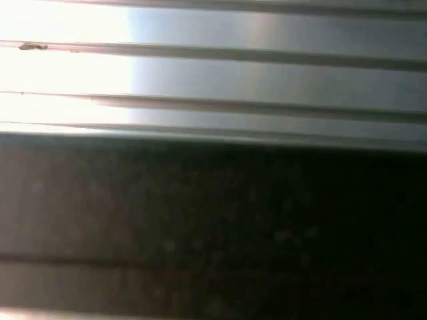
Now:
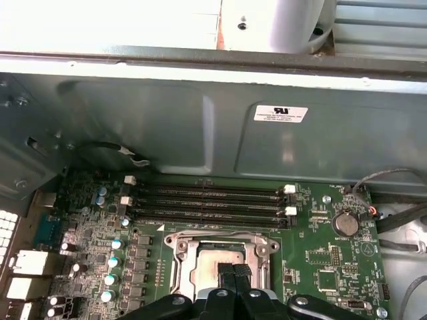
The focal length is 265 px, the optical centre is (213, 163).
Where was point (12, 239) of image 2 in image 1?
out of view
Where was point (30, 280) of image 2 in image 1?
out of view
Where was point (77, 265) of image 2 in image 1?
out of view
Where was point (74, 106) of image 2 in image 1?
out of view
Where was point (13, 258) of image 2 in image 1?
out of view
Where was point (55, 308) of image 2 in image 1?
out of view
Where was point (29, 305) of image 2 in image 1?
out of view
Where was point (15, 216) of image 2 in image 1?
out of view
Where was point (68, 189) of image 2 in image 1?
out of view
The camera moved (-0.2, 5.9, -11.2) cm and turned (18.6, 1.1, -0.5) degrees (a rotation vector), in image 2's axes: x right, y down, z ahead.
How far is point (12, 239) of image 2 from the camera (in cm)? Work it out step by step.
In image 1: out of view, so can't triangulate
Estimated depth ~ 20.2 cm
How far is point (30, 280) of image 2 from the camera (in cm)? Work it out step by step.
In image 1: out of view, so can't triangulate
Estimated depth ~ 19.7 cm
